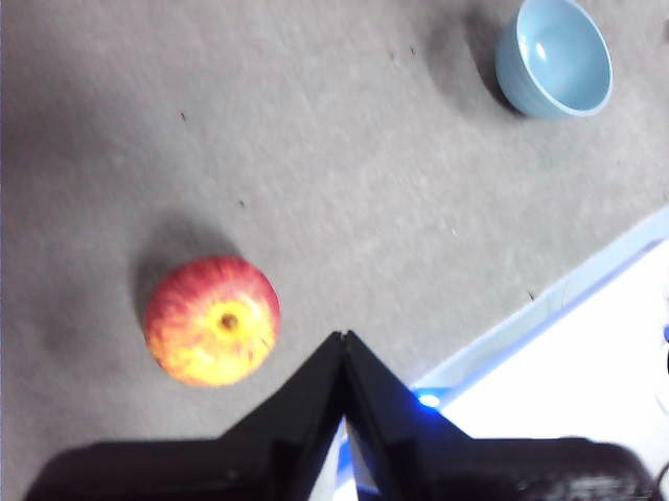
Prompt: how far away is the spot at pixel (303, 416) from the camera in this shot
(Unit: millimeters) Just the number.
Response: 86

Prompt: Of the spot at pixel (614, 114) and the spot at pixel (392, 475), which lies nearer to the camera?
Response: spot at pixel (392, 475)

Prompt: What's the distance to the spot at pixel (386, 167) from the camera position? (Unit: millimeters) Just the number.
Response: 393

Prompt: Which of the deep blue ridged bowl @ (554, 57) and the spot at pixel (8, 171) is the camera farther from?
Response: deep blue ridged bowl @ (554, 57)

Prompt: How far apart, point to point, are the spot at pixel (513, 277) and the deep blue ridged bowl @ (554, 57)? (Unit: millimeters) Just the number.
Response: 230

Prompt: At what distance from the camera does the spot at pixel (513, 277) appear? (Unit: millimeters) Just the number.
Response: 428

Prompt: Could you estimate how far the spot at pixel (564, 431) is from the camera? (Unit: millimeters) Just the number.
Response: 427

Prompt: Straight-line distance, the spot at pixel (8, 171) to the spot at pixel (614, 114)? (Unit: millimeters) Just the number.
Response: 564

